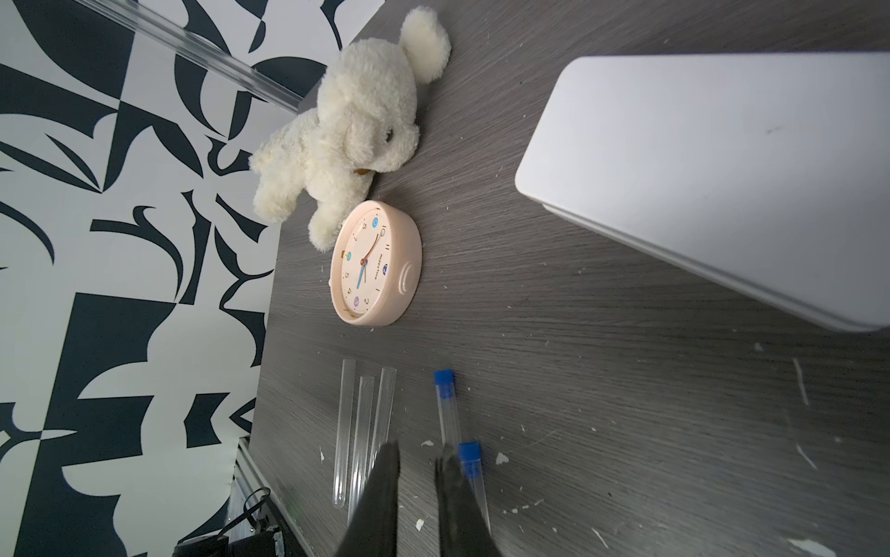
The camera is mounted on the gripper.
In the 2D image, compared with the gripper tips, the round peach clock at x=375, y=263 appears higher.
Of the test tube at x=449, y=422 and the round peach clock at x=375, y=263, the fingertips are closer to the test tube.
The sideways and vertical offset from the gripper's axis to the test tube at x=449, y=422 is 0.6 in to the right and 4.7 in down.
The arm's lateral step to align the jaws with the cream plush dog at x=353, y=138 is 2.8 in to the left.
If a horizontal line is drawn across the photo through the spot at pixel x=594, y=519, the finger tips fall above it.
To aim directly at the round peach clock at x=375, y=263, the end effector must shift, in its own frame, down.
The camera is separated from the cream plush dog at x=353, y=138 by 11.0 in.
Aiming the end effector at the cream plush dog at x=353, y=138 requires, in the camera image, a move up.
